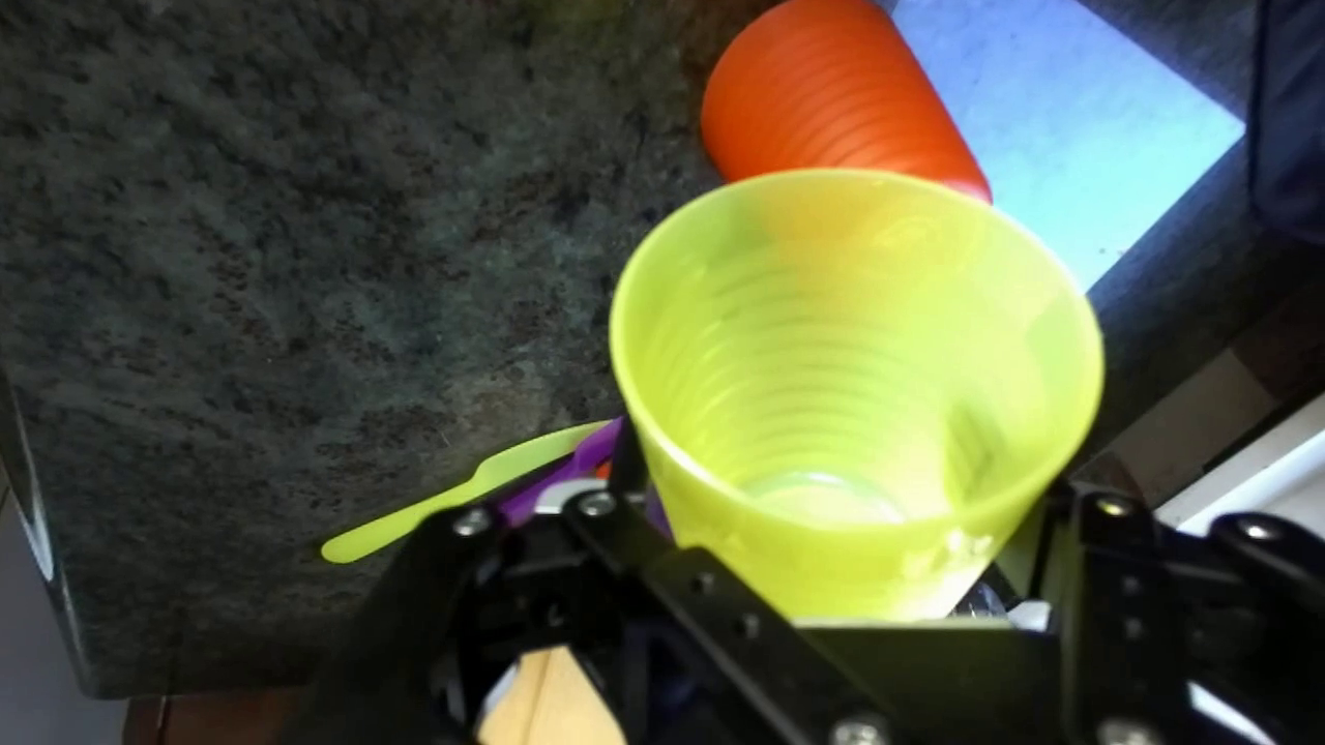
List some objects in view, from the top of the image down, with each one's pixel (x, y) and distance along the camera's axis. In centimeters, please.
1. orange plastic cup: [807, 83], 22.8 cm
2. purple plastic utensil: [597, 447], 39.7 cm
3. yellow plastic knife: [504, 467], 39.3 cm

